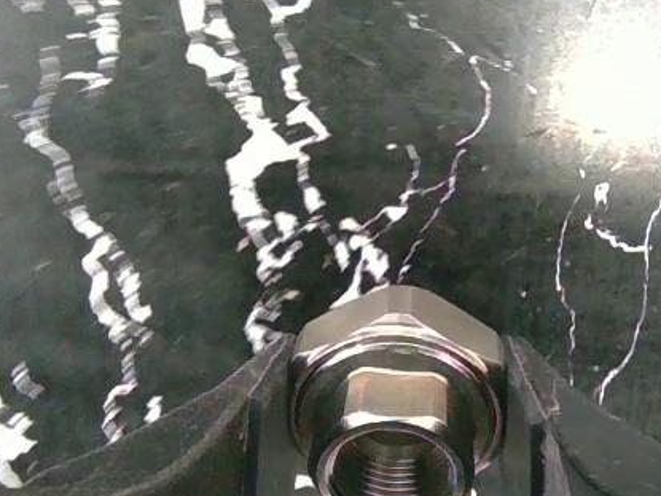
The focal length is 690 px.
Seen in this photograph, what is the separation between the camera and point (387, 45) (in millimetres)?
136

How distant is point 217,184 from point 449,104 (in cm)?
5.3

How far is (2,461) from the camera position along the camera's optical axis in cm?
20.1

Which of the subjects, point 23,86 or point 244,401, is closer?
point 244,401

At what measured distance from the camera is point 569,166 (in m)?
0.140

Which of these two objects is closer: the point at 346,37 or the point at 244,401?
the point at 244,401

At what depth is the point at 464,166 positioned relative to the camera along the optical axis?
0.471 ft

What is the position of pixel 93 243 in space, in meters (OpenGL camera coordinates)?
(-0.053, 0.001, -0.166)

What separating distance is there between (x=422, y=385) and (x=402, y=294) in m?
0.023

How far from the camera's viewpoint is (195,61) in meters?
0.143

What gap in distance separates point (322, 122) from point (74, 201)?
0.193 ft

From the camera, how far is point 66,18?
144 mm

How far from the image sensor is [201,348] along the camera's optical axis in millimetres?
174

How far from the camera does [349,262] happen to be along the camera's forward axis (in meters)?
0.158

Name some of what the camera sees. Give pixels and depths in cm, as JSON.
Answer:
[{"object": "silver metal fitting", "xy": [397, 417], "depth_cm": 11.1}]

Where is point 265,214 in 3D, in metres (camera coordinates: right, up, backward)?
(-0.014, 0.007, -0.156)

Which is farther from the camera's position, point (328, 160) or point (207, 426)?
point (328, 160)

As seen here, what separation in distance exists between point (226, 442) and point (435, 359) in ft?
0.138
